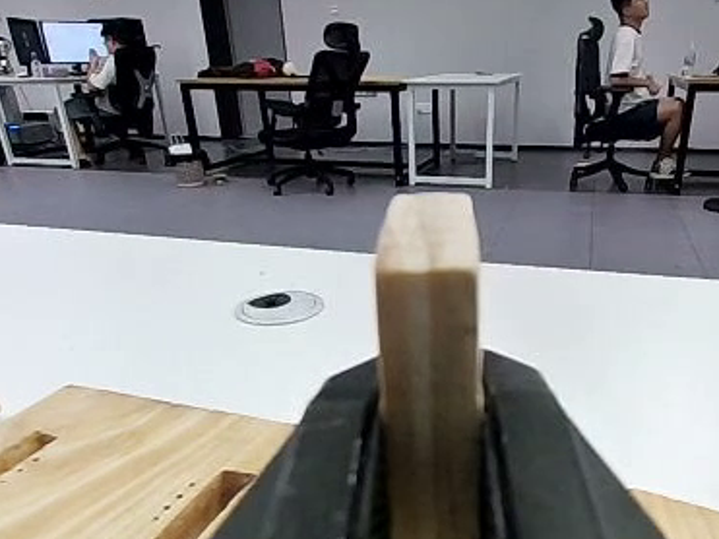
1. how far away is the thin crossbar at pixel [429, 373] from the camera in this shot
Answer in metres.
Approx. 0.070 metres
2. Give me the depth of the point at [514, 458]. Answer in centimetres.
Approx. 6.4 centimetres
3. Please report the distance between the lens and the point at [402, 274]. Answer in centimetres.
Approx. 6.8 centimetres
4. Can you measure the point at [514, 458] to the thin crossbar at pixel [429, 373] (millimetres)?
Approx. 14 millimetres
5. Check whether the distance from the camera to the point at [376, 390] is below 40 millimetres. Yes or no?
No
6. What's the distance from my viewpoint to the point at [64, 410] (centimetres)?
Approx. 21.2 centimetres
